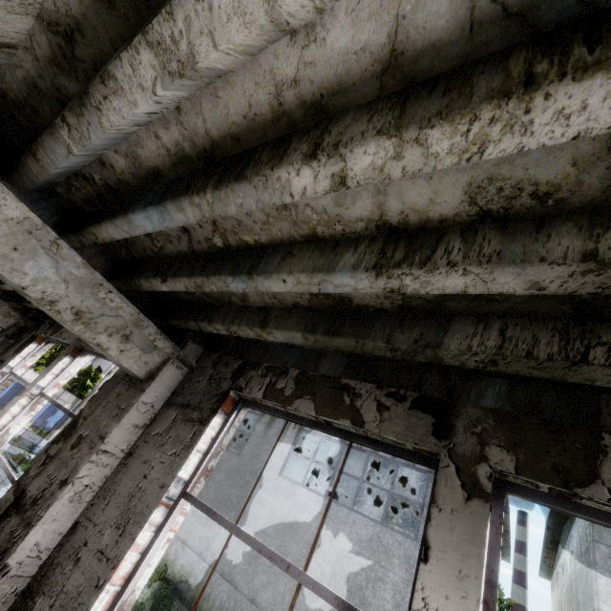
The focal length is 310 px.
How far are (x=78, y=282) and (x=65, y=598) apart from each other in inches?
84.2

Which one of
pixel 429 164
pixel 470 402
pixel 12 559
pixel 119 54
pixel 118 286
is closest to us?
pixel 429 164

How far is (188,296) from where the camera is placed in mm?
2832

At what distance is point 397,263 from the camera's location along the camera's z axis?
1272mm

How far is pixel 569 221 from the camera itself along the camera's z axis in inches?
39.0

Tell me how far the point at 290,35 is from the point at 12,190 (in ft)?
8.72

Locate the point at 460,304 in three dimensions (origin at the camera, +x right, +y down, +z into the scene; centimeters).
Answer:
(75, -1, 148)

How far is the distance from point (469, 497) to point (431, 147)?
1.57 meters

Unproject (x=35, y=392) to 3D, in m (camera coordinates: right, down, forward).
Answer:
(-3.99, 1.29, 4.52)

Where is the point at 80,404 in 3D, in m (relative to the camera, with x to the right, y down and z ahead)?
(-20.23, 8.89, 27.48)

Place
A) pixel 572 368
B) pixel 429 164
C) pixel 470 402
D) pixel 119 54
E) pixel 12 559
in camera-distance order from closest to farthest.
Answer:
1. pixel 429 164
2. pixel 119 54
3. pixel 572 368
4. pixel 470 402
5. pixel 12 559

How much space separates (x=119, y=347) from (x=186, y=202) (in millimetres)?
1806

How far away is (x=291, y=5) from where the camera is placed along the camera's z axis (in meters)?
0.81

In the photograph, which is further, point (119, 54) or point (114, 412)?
point (114, 412)

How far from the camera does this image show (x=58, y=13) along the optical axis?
1.28 m

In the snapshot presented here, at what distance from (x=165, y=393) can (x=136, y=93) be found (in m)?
2.55

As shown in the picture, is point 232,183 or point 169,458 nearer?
point 232,183

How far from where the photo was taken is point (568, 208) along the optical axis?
0.99m

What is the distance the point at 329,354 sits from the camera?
243 centimetres

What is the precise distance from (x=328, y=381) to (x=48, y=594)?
2.36 m

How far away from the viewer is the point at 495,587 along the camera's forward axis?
1321 millimetres

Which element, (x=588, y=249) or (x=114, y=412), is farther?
(x=114, y=412)

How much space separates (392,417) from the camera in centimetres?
191
